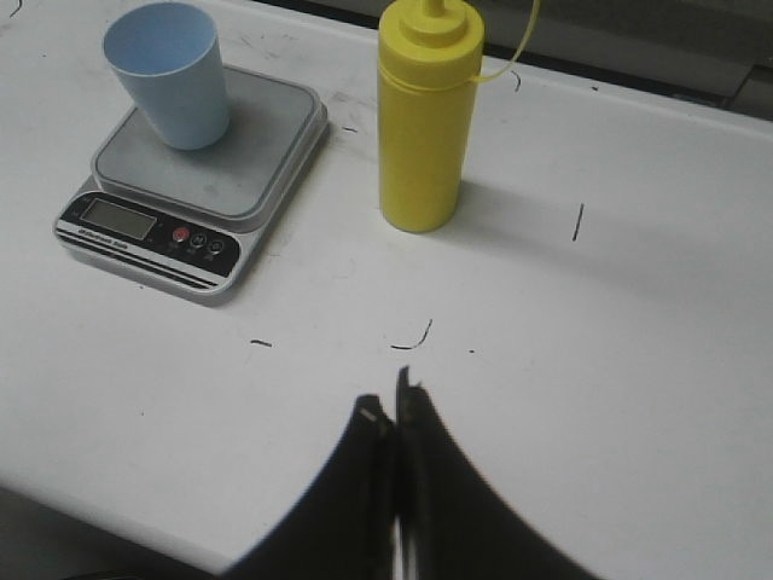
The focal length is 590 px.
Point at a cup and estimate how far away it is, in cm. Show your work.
Location: (162, 51)
Edges: (134, 99), (217, 49)
Span in the image = √((217 − 134)² + (99 − 49)²) = 97 px
Real span ≈ 6.7 cm
Distance = focal length × real span / span in the image = 590 × 6.7 / 97 = 40.8 cm
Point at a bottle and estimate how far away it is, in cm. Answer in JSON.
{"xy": [430, 39], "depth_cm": 32.6}
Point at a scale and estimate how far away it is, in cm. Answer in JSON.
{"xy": [167, 218], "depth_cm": 44.5}
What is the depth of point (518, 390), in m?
0.40
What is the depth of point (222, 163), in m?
0.45
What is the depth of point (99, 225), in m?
0.44
